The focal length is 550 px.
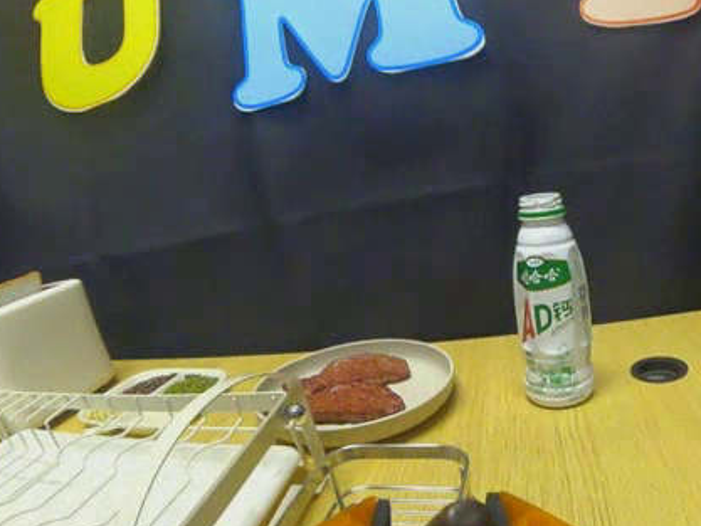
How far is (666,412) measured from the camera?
14.76 inches

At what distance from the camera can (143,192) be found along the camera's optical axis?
786 millimetres

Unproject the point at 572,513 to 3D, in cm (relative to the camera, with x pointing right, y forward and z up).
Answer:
(12.8, 27.8, -17.3)

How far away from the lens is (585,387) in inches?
16.74

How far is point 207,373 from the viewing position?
0.66 m

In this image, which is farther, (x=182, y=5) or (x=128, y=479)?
(x=182, y=5)

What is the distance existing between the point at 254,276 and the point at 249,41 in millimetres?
377

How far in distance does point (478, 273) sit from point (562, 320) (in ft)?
0.84

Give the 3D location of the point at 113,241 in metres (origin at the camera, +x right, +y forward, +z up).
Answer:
(-0.376, 0.814, 0.042)

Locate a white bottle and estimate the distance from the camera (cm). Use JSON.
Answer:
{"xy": [553, 301], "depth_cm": 40.8}

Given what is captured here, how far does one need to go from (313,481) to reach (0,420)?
0.39 meters

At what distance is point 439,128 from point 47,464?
61.1 cm

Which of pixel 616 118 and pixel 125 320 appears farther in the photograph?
pixel 125 320

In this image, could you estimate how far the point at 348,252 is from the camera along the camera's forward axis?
711 millimetres

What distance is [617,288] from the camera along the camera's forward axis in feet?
2.03

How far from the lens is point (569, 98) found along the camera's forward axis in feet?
1.96

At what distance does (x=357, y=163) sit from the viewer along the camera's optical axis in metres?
0.69

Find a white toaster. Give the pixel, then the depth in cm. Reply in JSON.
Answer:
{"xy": [26, 338], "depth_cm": 57.0}

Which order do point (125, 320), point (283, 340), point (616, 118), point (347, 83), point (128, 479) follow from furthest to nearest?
point (125, 320) → point (283, 340) → point (347, 83) → point (616, 118) → point (128, 479)

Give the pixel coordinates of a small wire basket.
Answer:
[419,479]

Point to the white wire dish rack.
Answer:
[66,488]
